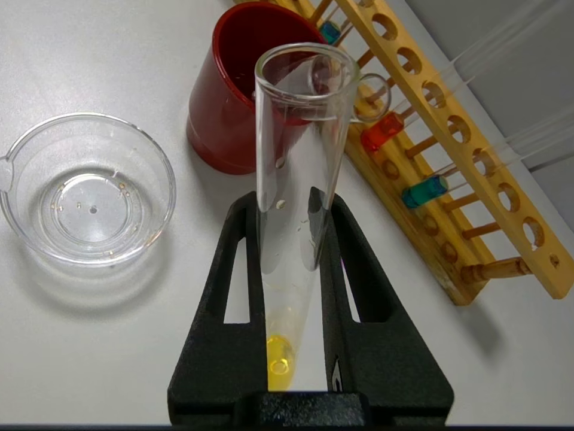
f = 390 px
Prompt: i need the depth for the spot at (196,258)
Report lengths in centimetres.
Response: 25.6 centimetres

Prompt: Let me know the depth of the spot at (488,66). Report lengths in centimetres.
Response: 44.5 centimetres

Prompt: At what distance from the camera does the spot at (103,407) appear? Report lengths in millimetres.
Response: 204 millimetres

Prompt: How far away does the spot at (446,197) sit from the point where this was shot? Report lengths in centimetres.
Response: 36.7 centimetres

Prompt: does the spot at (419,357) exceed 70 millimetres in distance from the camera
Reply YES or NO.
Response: YES

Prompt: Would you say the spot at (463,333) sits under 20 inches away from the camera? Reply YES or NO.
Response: YES

